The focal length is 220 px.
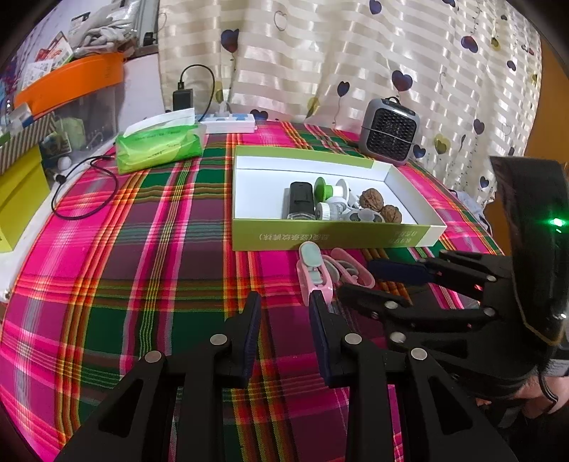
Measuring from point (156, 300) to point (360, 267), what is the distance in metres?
0.159

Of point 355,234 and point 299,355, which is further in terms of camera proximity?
point 355,234

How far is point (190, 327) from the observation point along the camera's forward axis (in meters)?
0.129

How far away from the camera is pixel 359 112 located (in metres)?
0.494

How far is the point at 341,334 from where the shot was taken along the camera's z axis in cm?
8.1

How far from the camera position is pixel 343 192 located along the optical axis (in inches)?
9.02

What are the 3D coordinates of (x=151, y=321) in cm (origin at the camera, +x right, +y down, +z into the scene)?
(-9.2, 5.6, 12.4)

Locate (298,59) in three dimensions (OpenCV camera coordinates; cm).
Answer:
(3.3, -41.9, 37.5)

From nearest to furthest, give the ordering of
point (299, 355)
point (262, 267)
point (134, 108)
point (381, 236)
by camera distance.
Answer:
1. point (299, 355)
2. point (262, 267)
3. point (381, 236)
4. point (134, 108)

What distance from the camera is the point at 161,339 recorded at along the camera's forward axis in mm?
118

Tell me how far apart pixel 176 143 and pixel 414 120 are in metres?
0.430

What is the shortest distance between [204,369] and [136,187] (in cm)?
25.6

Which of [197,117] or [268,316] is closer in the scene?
[268,316]

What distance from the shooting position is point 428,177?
42.5 cm

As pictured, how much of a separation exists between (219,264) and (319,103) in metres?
0.485

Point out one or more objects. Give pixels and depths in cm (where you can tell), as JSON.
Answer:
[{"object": "black cable", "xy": [78, 218]}, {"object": "small grey heater", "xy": [387, 135], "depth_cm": 36.8}, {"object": "green box", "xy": [334, 234], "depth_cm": 18.3}, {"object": "yellow box", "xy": [17, 198]}, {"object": "green tissue pack", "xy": [160, 145], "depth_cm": 25.3}, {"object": "white power strip", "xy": [227, 122], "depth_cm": 37.4}]

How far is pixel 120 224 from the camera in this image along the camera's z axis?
0.180 meters

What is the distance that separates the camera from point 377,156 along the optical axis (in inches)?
15.74
